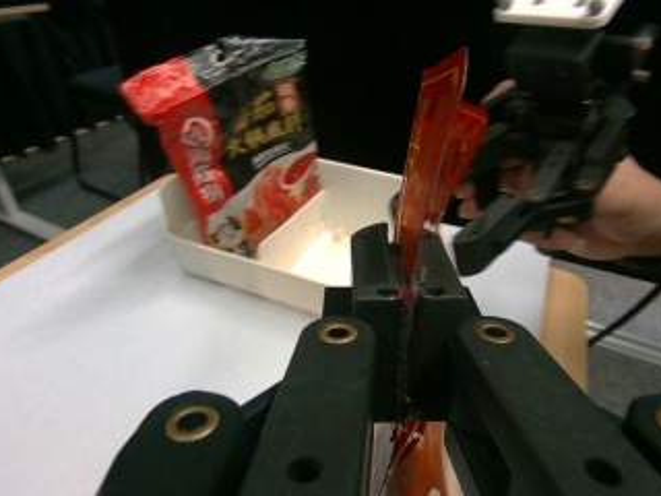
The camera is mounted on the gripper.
The point at (449, 311) — depth? No need to be exact. Answer in a sentence. The depth is 78 millimeters.
Calculate the distance from the point at (449, 311) to the point at (564, 366). No need to be exact. Tell me briefly. About 371 millimeters, straight-line.
Farther one, the point at (205, 143) or the point at (1, 207)? Answer in a sentence. The point at (1, 207) sits farther back.
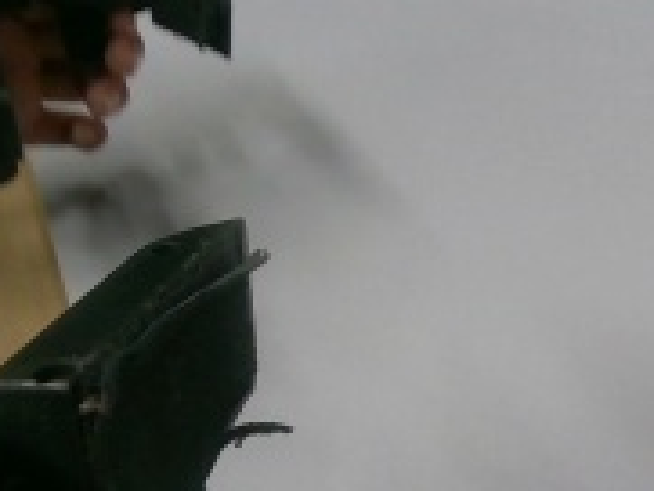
The point at (377, 48) — depth? No need to be exact. Answer in a sentence. The depth is 452 millimeters.
Calculate the distance from the point at (254, 420) to the point at (153, 41). No need to be exact. Tell me briefly. About 328 millimeters, straight-line.
Farther one, the point at (540, 460) or the point at (243, 164)? Answer in a sentence. The point at (243, 164) sits farther back.
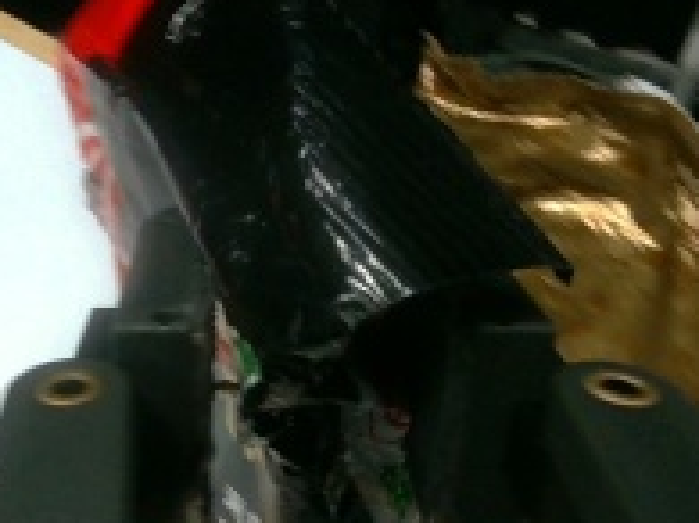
The point at (23, 367) — depth? No need to be exact. Answer in a sentence. The depth is 326 millimeters.
Calculate the distance from the point at (30, 77) to the point at (621, 184). No need to be exact. Tell me briefly. About 472 millimeters, straight-line.
Farther one, the point at (30, 77) or the point at (431, 202)? Answer in a sentence. The point at (30, 77) sits farther back.
